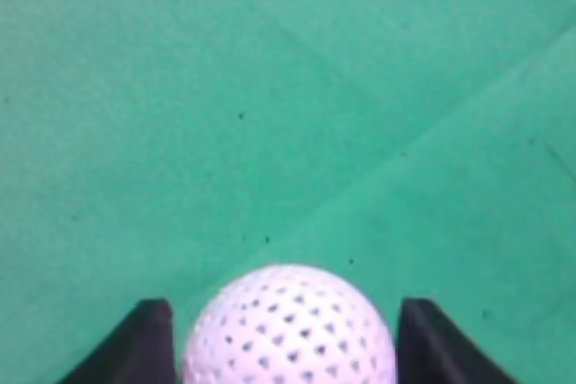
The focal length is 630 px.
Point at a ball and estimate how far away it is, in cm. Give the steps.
Location: (291, 376)
Edge pixels: (182, 379), (395, 379)
Size in the image = 395 − 182 = 213 px
Physical size ≈ 3.6 cm
Distance = focal length × physical size ÷ size in the image = 630 × 3.6 ÷ 213 = 10.6 cm
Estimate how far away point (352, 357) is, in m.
0.101
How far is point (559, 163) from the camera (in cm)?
14.0
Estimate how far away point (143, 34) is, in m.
0.139
